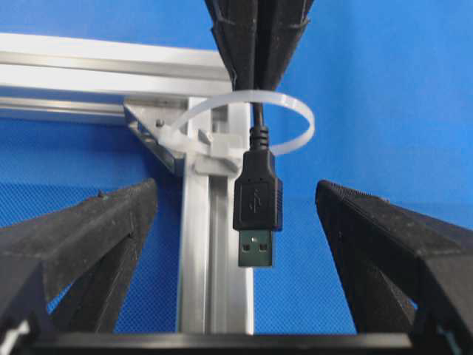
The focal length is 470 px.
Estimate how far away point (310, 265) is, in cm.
21.9
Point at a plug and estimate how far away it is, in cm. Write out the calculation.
Pixel: (259, 188)
Endpoints: (257, 127), (257, 266)
Size in the image = 266 - 127 = 139 px
True size ~ 4.8 cm
Depth = focal length * true size / size in the image = 470 * 4.8 / 139 = 16.2 cm
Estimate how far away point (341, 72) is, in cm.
27.5
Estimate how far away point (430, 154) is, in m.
0.257
